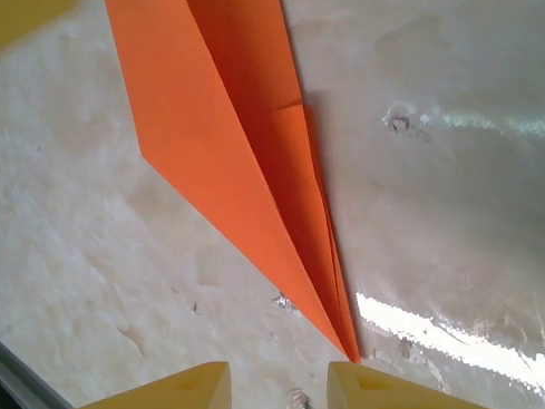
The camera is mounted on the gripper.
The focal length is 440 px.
Quick check: how far is pixel (52, 108) from the plane seen at (222, 134)? A rough figure will do. Answer: Approx. 0.13 metres.
Camera distance of the plane seen at (222, 134)? A rough figure will do. Answer: Approx. 0.17 metres.
Find the distance between pixel (511, 84) and the camera. A rough figure will do. Answer: Approx. 0.11 metres.
Pixel (148, 5) vs pixel (142, 393): is the first one nearer the camera? True or false? Answer: False.
Camera-to-pixel (473, 385) range? A rough figure will do. Answer: Approx. 0.13 metres.
